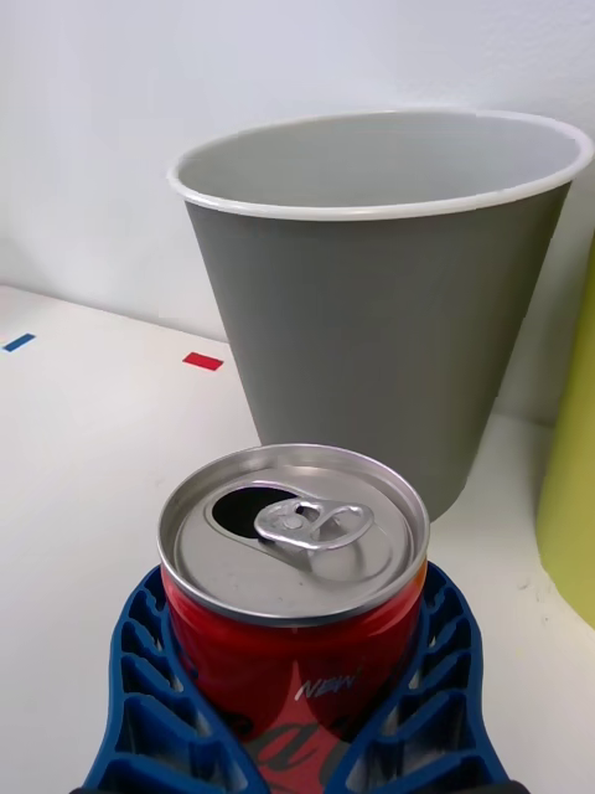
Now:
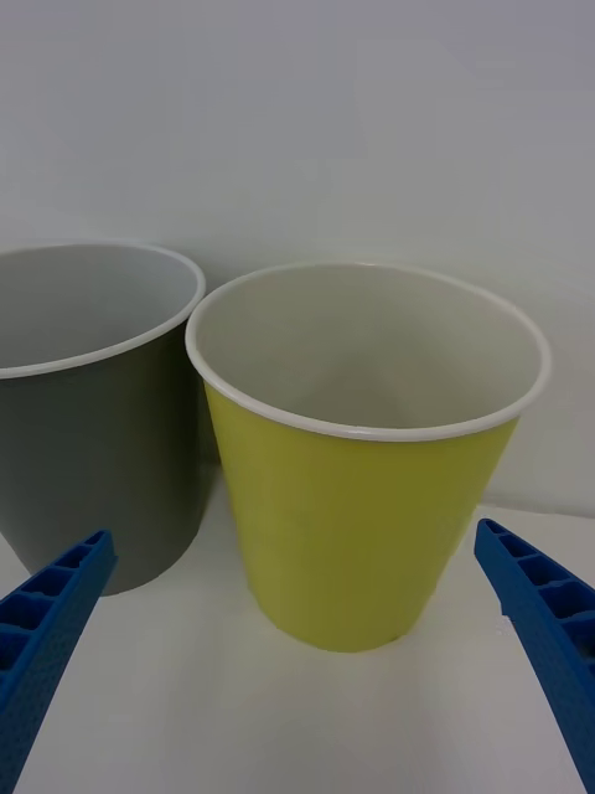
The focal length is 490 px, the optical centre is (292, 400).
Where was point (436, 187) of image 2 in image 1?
out of view
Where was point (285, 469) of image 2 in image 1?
out of view
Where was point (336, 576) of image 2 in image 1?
out of view
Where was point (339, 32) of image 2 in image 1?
out of view
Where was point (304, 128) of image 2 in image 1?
out of view
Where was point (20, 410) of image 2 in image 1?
[362, 276]
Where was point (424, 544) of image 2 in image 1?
out of view
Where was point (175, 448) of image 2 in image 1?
[496, 369]
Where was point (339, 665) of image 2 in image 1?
out of view
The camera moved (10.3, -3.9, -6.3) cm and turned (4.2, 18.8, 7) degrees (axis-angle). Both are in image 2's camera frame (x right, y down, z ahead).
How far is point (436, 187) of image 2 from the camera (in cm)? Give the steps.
In image 1: out of view, so can't triangulate
Depth by eye ≈ 33.5 cm
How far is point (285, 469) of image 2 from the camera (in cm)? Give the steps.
In image 1: out of view, so can't triangulate
Depth by eye ≈ 23.9 cm
